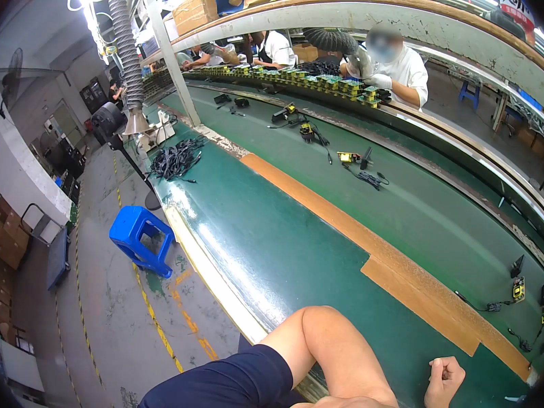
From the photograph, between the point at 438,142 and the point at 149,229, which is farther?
the point at 149,229

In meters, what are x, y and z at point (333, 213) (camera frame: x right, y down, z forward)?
(0.143, 0.022, 0.475)

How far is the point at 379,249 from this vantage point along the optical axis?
1.288ft

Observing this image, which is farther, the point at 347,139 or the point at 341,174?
the point at 347,139

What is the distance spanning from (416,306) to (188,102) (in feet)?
3.524

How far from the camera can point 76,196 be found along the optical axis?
2186mm

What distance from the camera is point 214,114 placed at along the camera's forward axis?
0.973 m

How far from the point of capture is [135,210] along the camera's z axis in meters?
1.121

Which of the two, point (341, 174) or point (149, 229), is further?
point (149, 229)

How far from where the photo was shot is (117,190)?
214.0cm

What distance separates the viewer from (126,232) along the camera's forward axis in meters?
1.006

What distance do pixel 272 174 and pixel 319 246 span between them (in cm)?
25.9

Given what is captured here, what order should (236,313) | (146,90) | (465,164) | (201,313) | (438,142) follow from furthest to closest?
(146,90) → (201,313) → (438,142) → (465,164) → (236,313)

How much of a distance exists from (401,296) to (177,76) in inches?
41.02

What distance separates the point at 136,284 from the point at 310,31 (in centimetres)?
184.9

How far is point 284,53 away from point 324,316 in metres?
1.753

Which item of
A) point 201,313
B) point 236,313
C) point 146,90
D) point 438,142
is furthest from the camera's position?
point 146,90

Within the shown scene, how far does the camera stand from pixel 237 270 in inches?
16.73

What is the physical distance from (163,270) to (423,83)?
191.8cm

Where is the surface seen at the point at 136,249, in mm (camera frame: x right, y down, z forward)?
(-852, 288, 1096)

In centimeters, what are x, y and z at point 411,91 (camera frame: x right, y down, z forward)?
(67.9, -54.1, 73.6)

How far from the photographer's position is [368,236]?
1.369 ft

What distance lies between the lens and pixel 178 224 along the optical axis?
1.742ft
